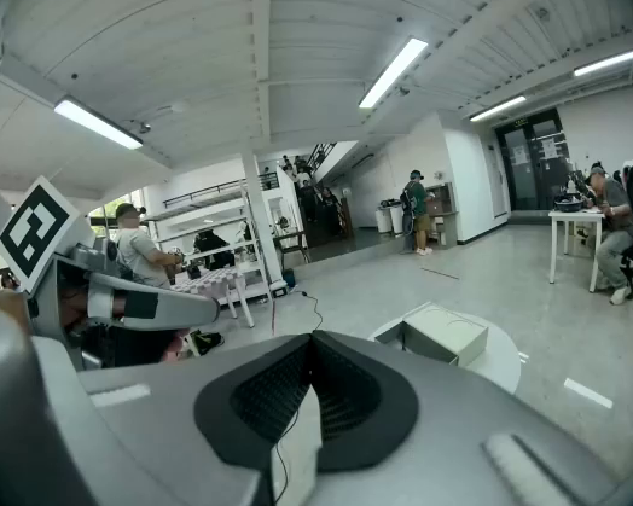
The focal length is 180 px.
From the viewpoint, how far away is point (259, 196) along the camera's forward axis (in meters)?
3.100

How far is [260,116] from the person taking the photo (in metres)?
2.256

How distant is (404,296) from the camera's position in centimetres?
206.7

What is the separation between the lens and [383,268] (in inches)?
121.61

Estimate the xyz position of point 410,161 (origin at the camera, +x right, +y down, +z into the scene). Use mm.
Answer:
(2163, -2100, 3672)

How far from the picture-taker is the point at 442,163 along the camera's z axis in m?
2.958

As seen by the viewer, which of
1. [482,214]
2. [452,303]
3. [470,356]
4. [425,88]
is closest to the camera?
[470,356]

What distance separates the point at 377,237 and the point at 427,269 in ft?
6.451

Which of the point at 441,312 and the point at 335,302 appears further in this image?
the point at 335,302

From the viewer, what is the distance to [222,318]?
8.450 ft

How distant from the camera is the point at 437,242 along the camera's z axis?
3.332 m

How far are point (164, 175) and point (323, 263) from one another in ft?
11.589

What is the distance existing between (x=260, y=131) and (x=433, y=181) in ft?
11.464

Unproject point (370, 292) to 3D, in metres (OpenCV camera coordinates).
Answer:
(0.722, 0.540, 2.396)

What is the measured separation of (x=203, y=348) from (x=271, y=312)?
1009mm

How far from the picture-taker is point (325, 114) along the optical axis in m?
2.553

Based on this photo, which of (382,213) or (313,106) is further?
(382,213)

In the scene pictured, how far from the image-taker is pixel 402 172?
398.1 centimetres

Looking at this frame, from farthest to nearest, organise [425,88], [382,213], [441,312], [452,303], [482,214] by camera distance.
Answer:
[382,213] → [482,214] → [425,88] → [452,303] → [441,312]

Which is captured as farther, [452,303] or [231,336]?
[231,336]

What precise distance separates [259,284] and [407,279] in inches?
97.39

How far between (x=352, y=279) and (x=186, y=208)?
2995mm

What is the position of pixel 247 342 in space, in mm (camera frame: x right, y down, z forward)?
(-769, 1001, 1869)
